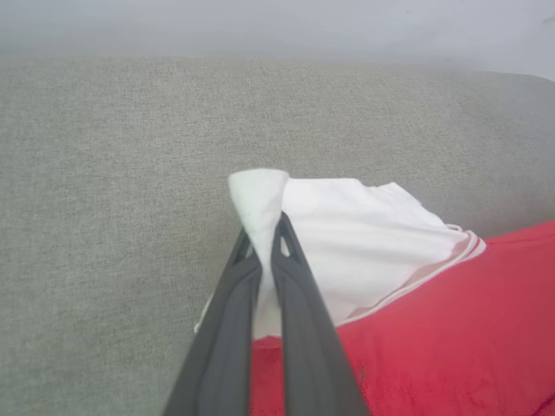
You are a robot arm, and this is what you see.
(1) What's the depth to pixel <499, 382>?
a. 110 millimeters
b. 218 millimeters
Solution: b.
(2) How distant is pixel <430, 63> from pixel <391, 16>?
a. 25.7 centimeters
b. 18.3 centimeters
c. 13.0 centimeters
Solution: b.
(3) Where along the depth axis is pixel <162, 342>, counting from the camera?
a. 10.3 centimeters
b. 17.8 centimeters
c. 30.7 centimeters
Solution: b.
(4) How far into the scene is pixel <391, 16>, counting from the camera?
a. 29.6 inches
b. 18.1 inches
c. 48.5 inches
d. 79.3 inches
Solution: b.
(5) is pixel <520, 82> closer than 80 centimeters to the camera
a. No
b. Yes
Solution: b.
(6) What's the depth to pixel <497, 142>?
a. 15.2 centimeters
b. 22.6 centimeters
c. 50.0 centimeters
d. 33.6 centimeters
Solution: d.
